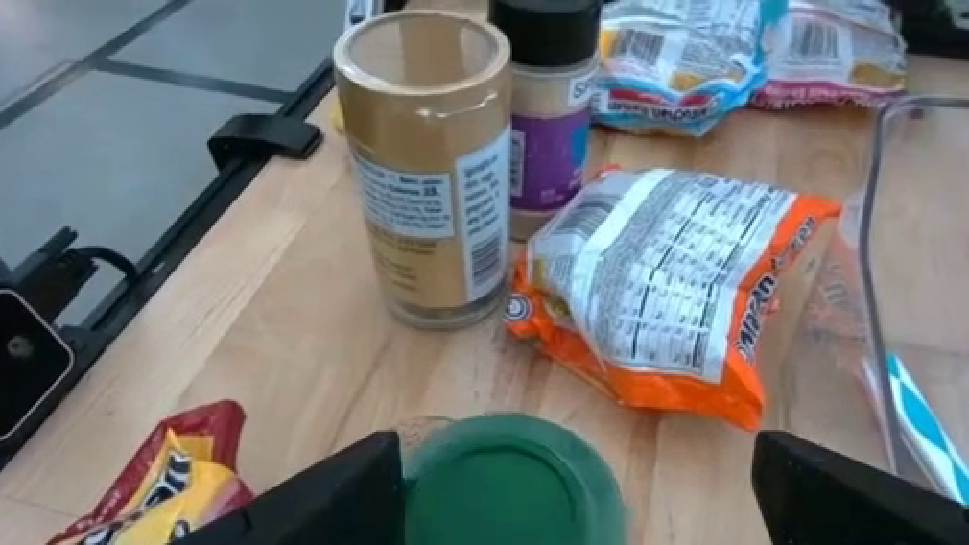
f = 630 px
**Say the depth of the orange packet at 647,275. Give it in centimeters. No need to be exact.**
Approx. 24 centimeters.

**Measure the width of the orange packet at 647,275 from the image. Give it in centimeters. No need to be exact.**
Approx. 10 centimeters.

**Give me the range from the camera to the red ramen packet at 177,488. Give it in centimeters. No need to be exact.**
Approx. 18 centimeters.

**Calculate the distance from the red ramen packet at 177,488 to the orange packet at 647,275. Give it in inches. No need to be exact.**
Approx. 7 inches.

